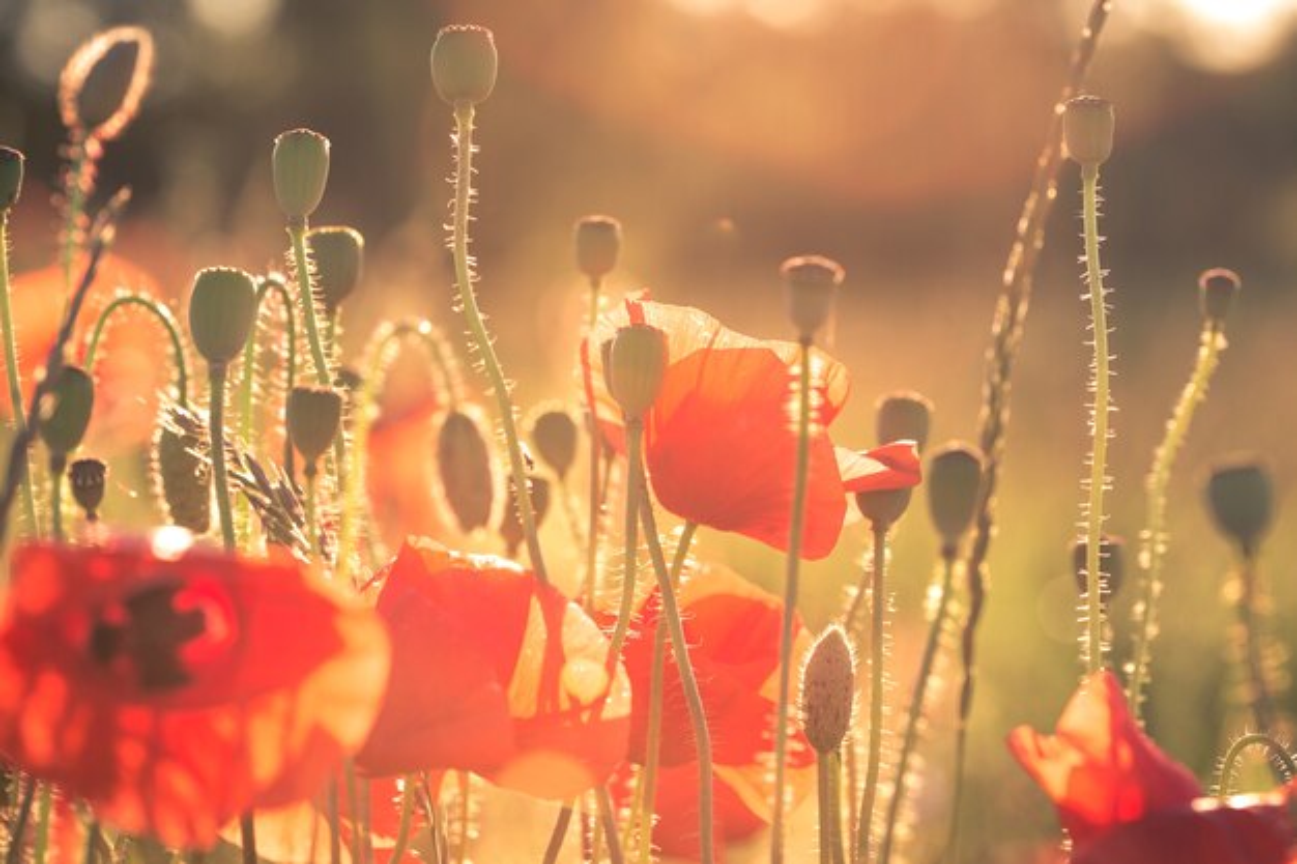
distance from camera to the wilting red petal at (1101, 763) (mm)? 402
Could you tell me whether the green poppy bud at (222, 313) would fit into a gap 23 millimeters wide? Yes
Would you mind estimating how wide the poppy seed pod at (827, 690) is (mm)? 8
